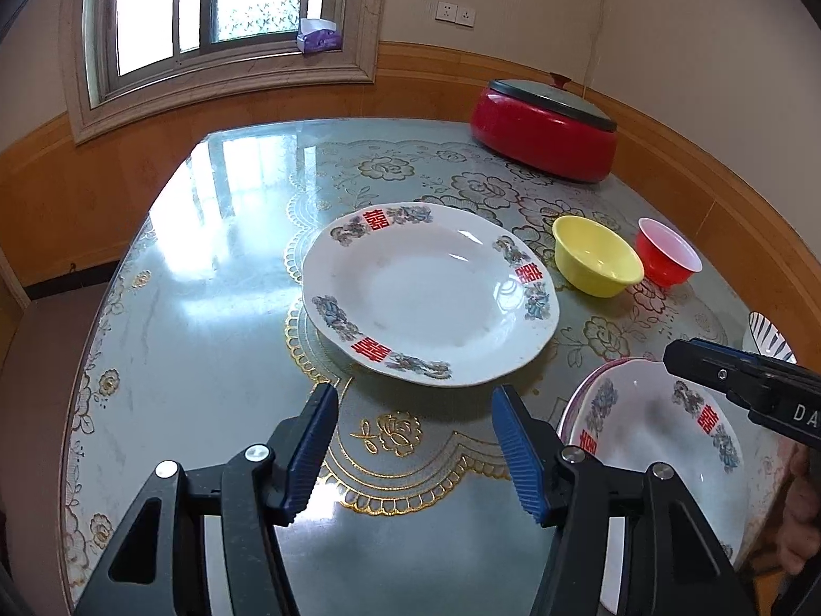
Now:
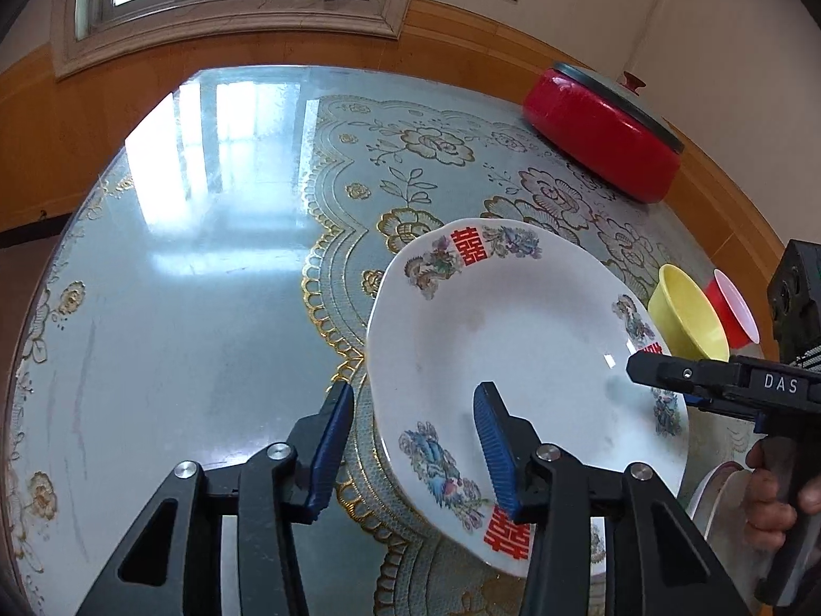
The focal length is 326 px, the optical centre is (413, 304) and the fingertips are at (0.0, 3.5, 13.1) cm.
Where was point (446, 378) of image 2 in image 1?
[360, 293]
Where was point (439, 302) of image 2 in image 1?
[354, 251]
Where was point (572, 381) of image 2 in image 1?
[457, 294]
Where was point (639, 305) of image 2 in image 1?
[519, 241]
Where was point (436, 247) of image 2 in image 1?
[352, 221]
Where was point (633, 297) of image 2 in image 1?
[513, 237]
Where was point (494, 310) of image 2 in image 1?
[396, 256]
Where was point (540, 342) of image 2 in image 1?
[432, 272]
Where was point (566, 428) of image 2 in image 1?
[451, 324]
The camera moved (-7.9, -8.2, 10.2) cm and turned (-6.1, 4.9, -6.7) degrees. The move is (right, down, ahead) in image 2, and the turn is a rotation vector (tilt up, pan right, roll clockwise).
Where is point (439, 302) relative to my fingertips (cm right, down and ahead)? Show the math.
Same point in image 1: (354, 251)
Lens distortion: small
Corrected for the turn = (354, 251) rotated by (6.1, -4.9, 6.7) degrees = (332, 205)
Shift in x = 332 - 439 = -107 px
Pixels from centre = 332 - 413 = -81 px
Depth = (focal length * move right - pixels from centre * move ahead) / shift = (326 * (-7.9) - (-81) * 10.2) / (-107) = (-2575.4 - (-826.2)) / (-107) = -1749.2 / (-107) = 16.3 cm
Right of the camera = (x - centre x) * depth / focal length = (439 - 413) * 16.3 / 326 = 1.3 cm
Down from the camera = (y - centre y) * depth / focal length = (302 - 304) * 16.3 / 326 = -0.1 cm
Offset = (right, down, depth) - fingertips = (1.3, -0.1, 16.3) - (0.0, 3.5, 13.1) = (1.3, -3.6, 3.2) cm
Between the fingers? no
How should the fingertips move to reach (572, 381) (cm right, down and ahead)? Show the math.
Same point in image 1: (457, 294)
Lens distortion: too large to triangulate
Depth ≈ 17.6 cm
Right of the camera ≈ 9.5 cm
Down from the camera ≈ 4.6 cm
Offset = (right, down, depth) - fingertips = (9.5, 4.6, 17.6) - (0.0, 3.5, 13.1) = (9.5, 1.1, 4.5) cm
Between the fingers? no
